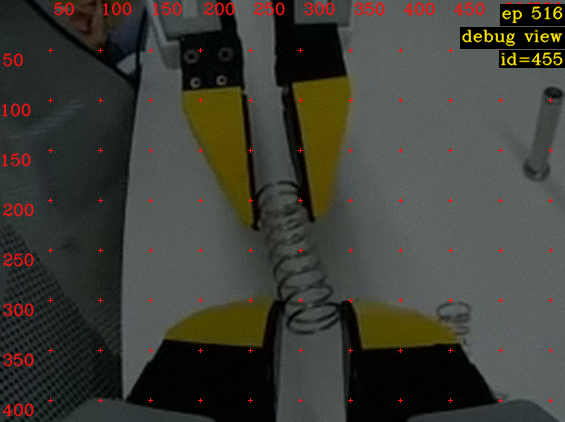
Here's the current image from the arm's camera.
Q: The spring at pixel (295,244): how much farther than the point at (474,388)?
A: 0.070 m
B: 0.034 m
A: A
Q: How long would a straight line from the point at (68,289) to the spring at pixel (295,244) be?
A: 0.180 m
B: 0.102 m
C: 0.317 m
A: A
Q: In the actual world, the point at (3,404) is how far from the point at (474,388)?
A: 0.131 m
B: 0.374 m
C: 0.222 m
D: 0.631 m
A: C
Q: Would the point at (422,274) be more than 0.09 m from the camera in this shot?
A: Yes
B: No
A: A
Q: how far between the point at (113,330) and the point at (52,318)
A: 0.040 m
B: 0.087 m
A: A
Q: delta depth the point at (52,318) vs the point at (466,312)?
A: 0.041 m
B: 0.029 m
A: A
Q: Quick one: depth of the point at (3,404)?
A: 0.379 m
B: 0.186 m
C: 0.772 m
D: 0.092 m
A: B
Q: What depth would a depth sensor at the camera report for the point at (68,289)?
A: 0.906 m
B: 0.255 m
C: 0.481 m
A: B
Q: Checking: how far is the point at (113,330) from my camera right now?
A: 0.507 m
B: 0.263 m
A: B
